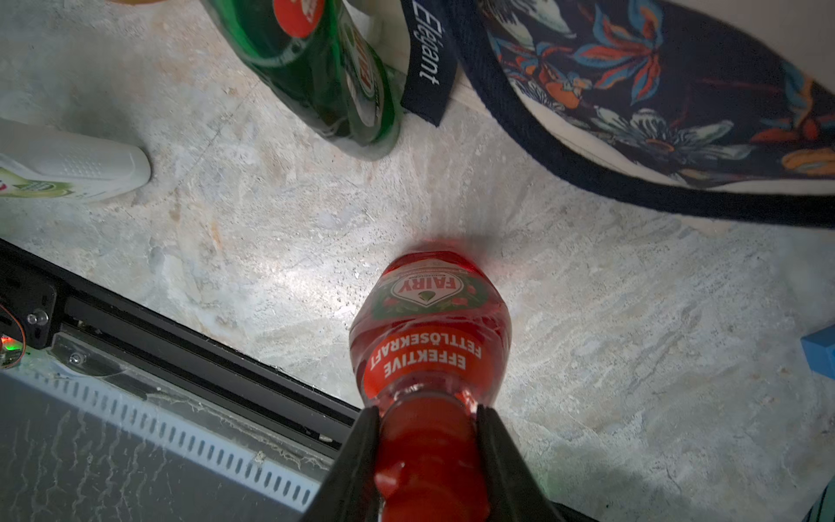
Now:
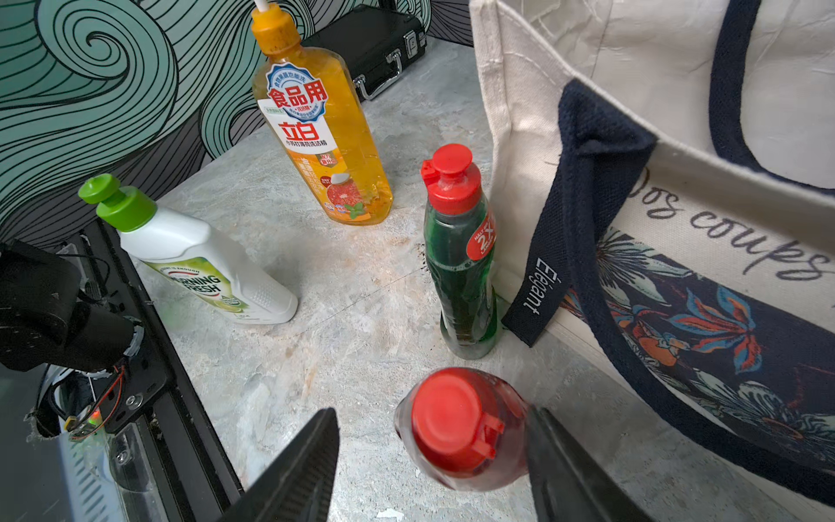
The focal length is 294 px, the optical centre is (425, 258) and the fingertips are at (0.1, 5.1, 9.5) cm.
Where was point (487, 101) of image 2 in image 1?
out of view
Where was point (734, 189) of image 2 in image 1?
out of view
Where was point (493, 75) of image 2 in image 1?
out of view
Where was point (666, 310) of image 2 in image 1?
[570, 43]
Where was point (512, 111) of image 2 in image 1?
out of view
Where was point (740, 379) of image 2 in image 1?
[634, 109]
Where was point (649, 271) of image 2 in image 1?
out of view
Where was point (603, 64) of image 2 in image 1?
out of view
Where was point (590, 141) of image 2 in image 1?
out of view
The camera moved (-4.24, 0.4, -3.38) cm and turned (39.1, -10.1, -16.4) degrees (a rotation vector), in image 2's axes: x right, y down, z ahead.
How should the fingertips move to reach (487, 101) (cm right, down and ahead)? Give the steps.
In image 1: out of view, so can't triangulate
Depth by eye ≈ 16.7 cm
Right of the camera ≈ 3.5 cm
Down from the camera ≈ -8.3 cm
Offset = (right, down, depth) - fingertips = (3.5, -8.3, 16.7) - (0.1, 5.1, 9.5) = (3.4, -13.4, 7.2) cm
Between the fingers? no
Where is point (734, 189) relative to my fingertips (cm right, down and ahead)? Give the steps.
In image 1: out of view, so can't triangulate
Depth by eye ≈ 10.4 cm
Right of the camera ≈ 11.0 cm
Down from the camera ≈ -2.3 cm
Offset = (right, down, depth) - fingertips = (11.0, -2.3, 10.4) - (0.1, 5.1, 9.5) = (10.9, -7.4, 0.9) cm
Between the fingers? no
